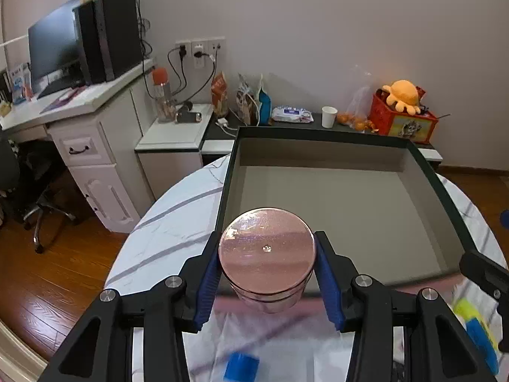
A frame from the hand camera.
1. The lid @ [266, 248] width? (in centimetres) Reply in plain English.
The lid @ [266, 248] is approximately 4.5 centimeters in width.
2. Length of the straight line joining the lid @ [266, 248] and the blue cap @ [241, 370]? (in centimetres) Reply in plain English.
The distance from the lid @ [266, 248] to the blue cap @ [241, 370] is 12.2 centimeters.
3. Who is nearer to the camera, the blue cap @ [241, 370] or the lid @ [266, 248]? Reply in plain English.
Comparing the blue cap @ [241, 370] and the lid @ [266, 248], the smaller distance from the camera belongs to the lid.
